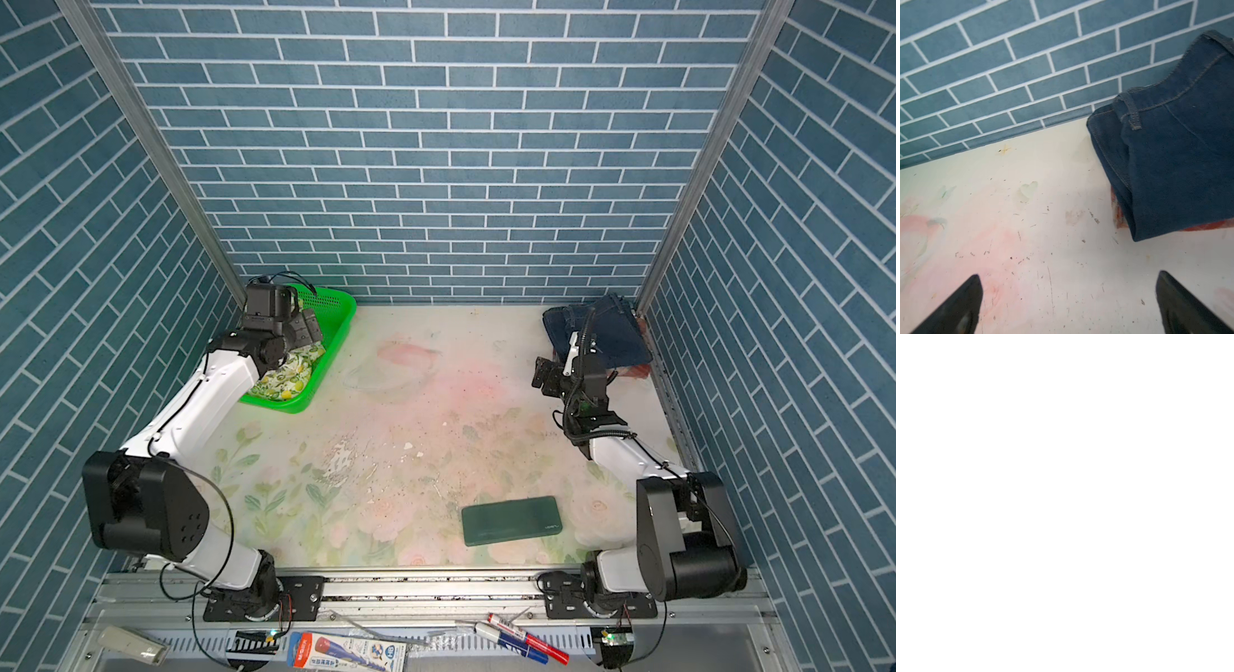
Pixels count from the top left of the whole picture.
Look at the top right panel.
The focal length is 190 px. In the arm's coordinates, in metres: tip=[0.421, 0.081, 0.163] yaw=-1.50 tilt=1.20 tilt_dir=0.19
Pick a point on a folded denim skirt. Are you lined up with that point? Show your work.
Folded denim skirt: pixel (1213, 145)
Spot straight below the gripper: (1103, 317)
Offset right in the picture ~ 0.147 m
Offset up in the picture ~ 0.130 m
Picture right, in the arm's axes = (cos(yaw), sin(yaw)) = (cos(-1.50), sin(-1.50)) = (0.071, -0.997)
Picture up, in the arm's axes = (-sin(yaw), cos(yaw)) = (0.997, 0.071)
Move = offset right * picture right + offset up * picture up = 0.147 * (0.071, -0.997) + 0.130 * (0.997, 0.071) = (0.140, -0.137) m
New position = tip + move = (0.421, 0.081) + (0.140, -0.137) = (0.561, -0.056) m
Length of the move = sqrt(0.140**2 + (-0.137)**2) = 0.196 m
Lined up (within 0.02 m)? 0.196 >= 0.02, so no
